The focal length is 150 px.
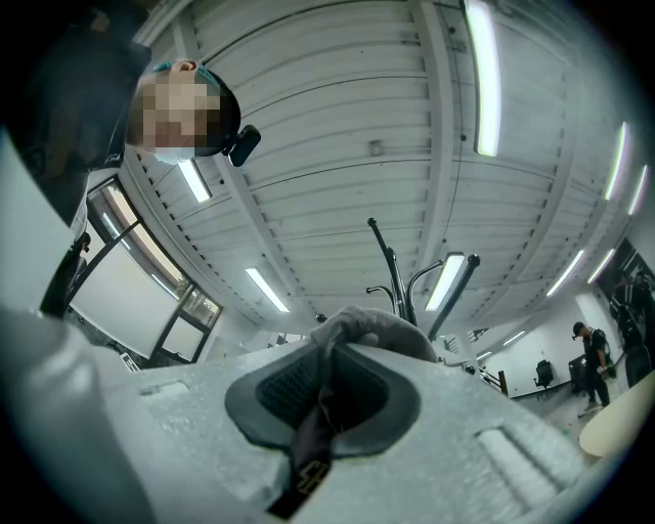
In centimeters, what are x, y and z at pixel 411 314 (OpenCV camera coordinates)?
(18.3, 11.3, 31.1)

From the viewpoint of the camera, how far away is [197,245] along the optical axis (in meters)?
2.323

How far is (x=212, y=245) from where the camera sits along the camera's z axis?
7.447 feet

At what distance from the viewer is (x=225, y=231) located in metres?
2.023

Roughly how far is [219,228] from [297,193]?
1.395 m

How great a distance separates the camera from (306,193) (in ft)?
4.979

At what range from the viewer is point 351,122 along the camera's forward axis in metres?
1.006

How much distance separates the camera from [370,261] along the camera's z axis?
2.065m

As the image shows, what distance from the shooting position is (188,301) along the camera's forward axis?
256.3 cm

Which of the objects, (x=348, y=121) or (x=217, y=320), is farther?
(x=217, y=320)

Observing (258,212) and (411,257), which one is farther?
(411,257)

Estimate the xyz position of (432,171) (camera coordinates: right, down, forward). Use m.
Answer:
(0.932, -0.841, 1.124)

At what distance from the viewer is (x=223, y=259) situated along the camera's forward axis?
250.3 centimetres

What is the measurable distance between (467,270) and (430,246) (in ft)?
5.268

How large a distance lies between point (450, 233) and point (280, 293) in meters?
2.960

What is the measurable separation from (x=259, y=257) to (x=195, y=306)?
215.8 centimetres

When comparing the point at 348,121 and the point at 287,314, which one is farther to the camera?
the point at 287,314
